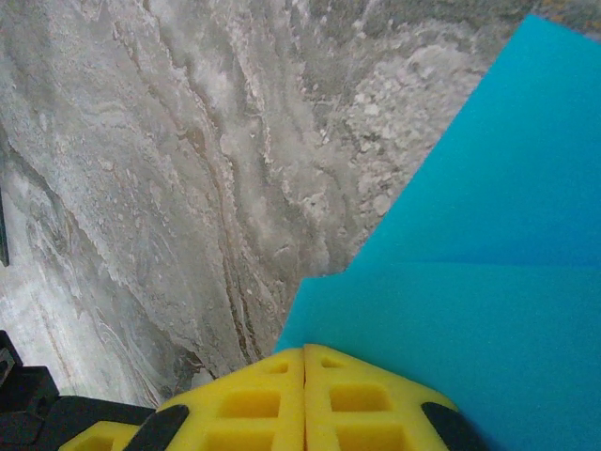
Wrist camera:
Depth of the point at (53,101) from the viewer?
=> 19.0 cm
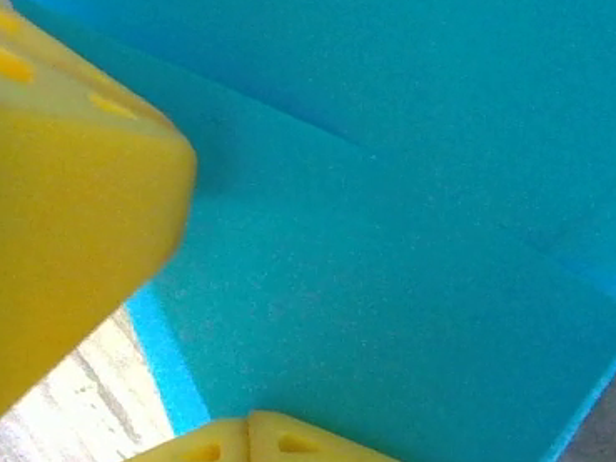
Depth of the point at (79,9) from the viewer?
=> 9.4 cm
